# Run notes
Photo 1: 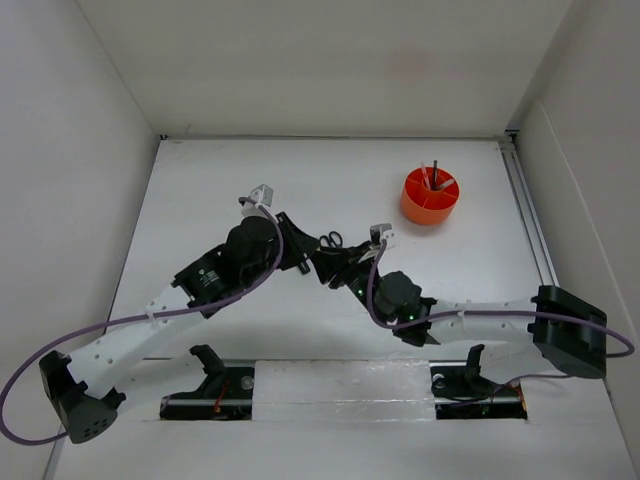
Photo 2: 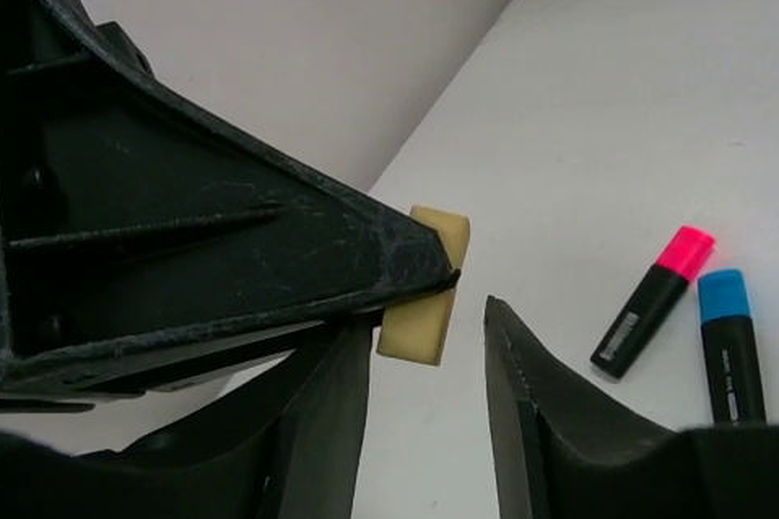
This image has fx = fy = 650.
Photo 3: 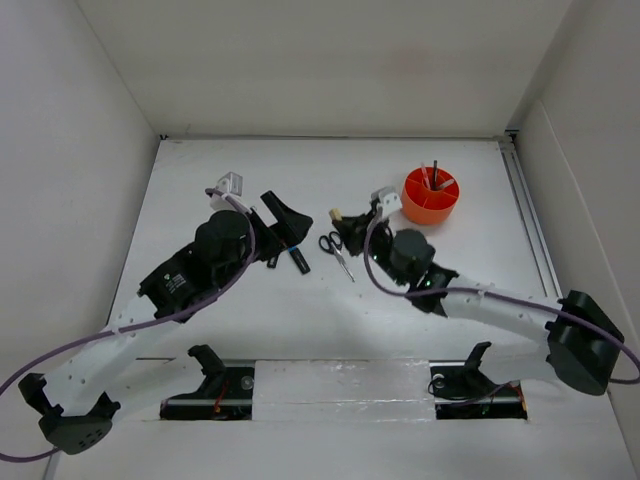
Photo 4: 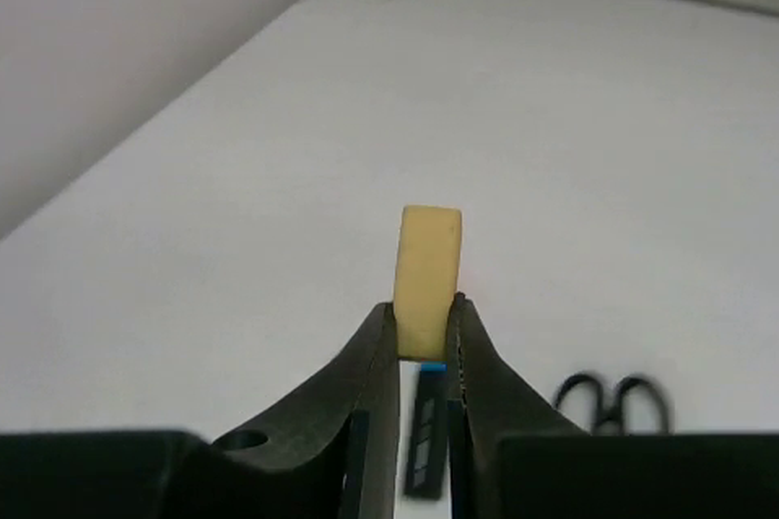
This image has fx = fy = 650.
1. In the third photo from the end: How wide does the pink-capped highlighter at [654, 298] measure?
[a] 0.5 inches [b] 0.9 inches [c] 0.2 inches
b
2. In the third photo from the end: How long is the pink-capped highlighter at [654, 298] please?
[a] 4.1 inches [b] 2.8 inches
a
